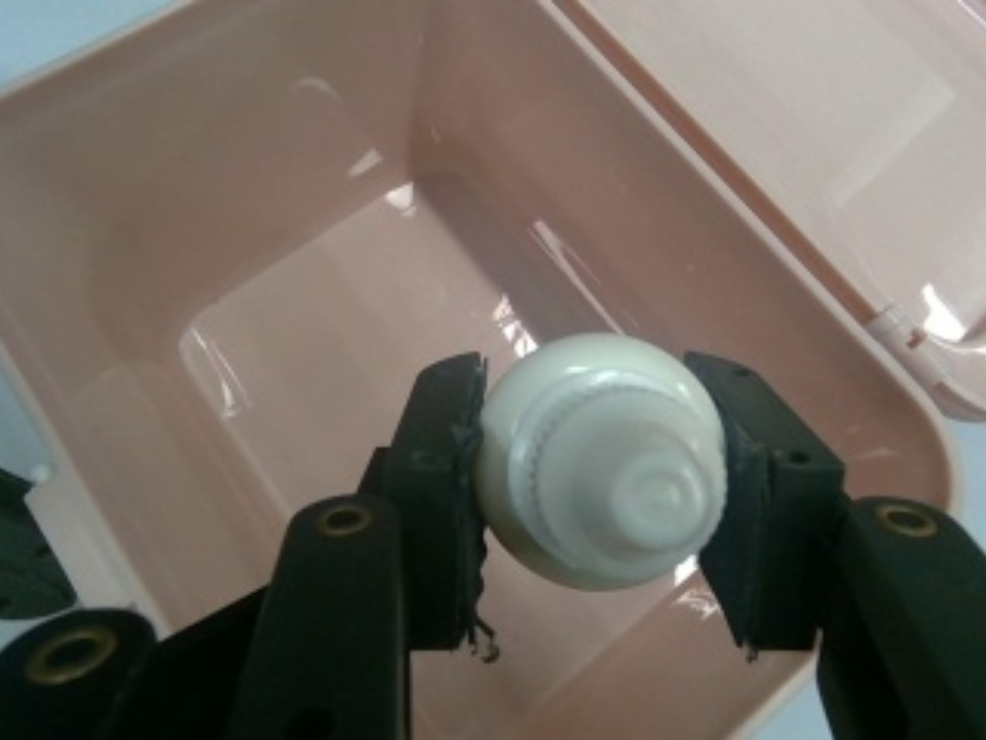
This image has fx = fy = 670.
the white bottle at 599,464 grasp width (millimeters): 29
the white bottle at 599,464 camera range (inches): 3
